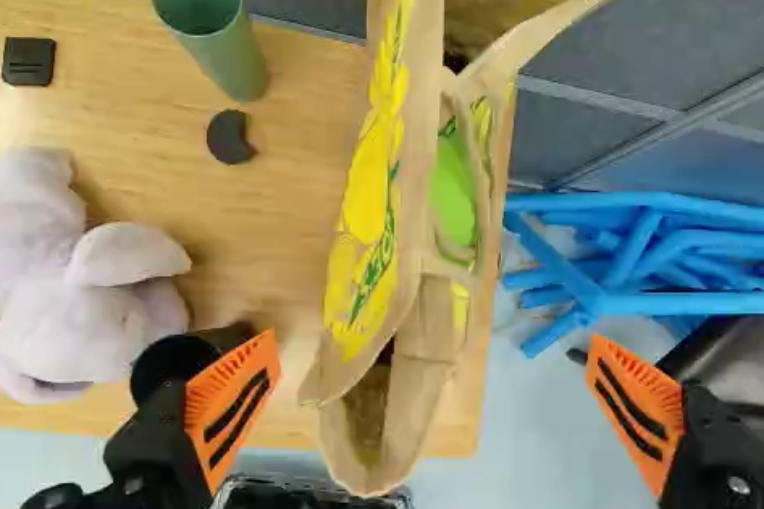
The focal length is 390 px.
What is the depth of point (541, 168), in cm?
115.4
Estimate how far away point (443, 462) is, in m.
1.257
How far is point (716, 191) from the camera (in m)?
1.169
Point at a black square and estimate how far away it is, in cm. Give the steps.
Location: (26, 54)
Opposite edges: (4, 60), (52, 62)
Size in pixels = sqrt((52 - 4)^2 + (62 - 60)^2) = 48 px
Physical size: about 6.4 cm
Depth = focal length * physical size / size in pixels = 390 * 6.4 / 48 = 52.0 cm
